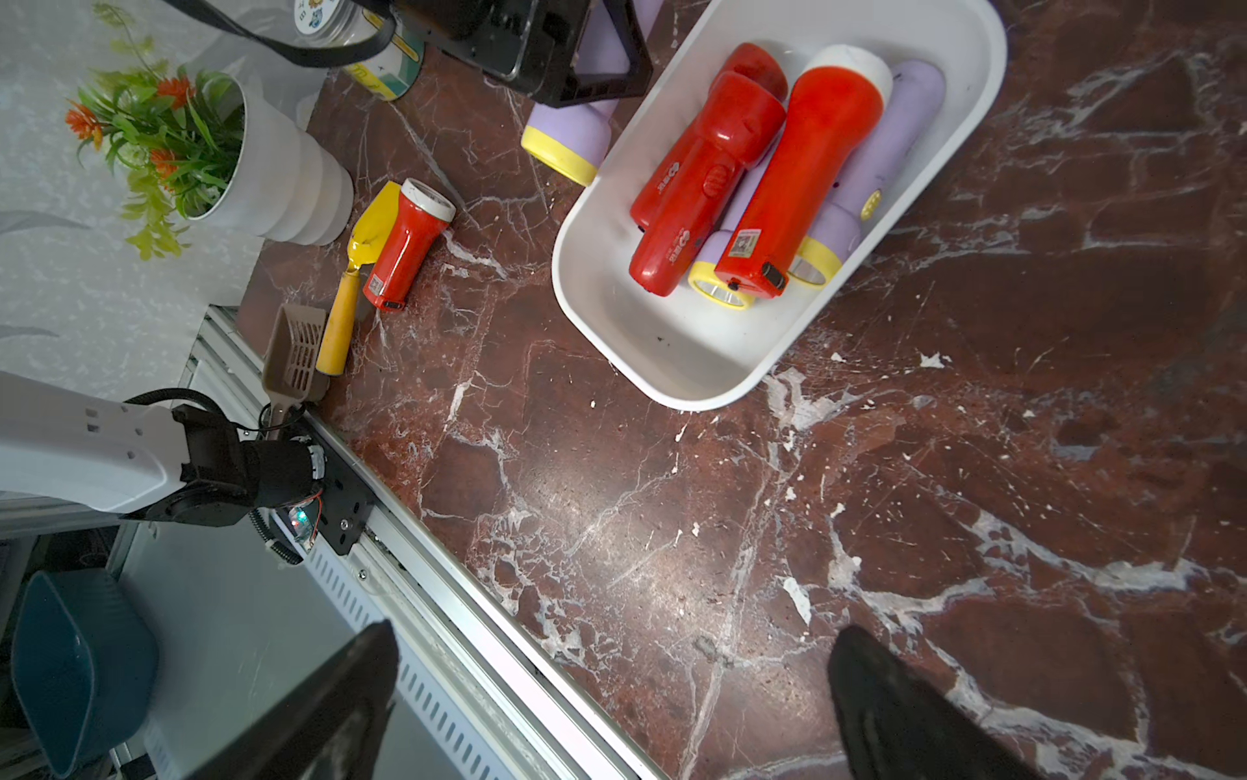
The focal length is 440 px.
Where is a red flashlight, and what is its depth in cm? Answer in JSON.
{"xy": [426, 212], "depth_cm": 39.7}
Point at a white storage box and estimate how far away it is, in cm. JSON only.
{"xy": [695, 350], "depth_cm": 32.0}
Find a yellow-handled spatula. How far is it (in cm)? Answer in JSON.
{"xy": [374, 223], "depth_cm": 44.6}
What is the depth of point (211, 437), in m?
0.375
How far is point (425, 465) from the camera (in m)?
0.421
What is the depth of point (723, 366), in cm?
31.0
